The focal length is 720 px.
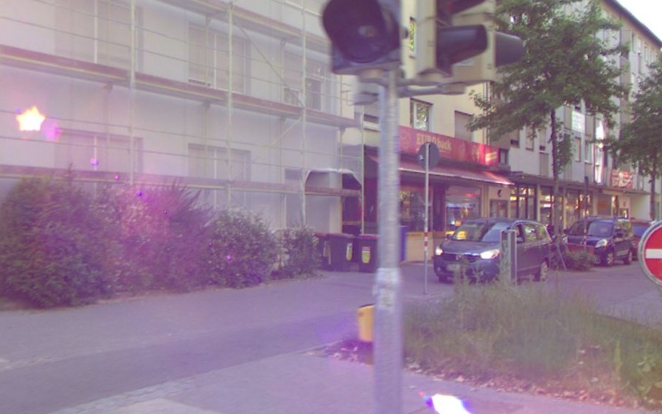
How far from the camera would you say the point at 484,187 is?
32.3m

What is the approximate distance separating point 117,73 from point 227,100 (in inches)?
131

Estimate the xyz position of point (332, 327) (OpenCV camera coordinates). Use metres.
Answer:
(0.01, 1.60, 10.15)

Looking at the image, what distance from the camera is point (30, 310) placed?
10.7 metres

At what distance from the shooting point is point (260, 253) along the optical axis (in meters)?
16.3

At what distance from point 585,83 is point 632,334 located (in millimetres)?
18674

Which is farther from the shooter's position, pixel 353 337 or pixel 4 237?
pixel 4 237

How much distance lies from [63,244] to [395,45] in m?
8.88

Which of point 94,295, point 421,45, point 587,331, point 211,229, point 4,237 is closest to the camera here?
point 421,45

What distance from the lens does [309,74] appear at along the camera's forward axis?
19.4 m

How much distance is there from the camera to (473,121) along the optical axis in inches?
1072

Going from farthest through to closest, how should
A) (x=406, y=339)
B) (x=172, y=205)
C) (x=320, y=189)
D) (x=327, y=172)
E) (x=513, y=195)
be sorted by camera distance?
(x=513, y=195) > (x=327, y=172) > (x=320, y=189) > (x=172, y=205) > (x=406, y=339)

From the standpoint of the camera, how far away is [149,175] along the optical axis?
14.5 m

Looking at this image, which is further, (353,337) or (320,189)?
(320,189)

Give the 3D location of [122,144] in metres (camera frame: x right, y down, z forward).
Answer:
(-4.48, -1.32, 15.08)

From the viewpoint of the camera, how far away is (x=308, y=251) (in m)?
18.6

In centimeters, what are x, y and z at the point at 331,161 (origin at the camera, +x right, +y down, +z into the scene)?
(-3, -131, 2195)

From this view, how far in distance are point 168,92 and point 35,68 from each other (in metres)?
3.61

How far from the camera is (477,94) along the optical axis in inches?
1068

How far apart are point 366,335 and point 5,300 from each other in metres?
6.01

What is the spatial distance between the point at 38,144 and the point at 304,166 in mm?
7791

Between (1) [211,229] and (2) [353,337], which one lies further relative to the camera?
(1) [211,229]

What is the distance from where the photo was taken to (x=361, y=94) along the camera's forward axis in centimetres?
470
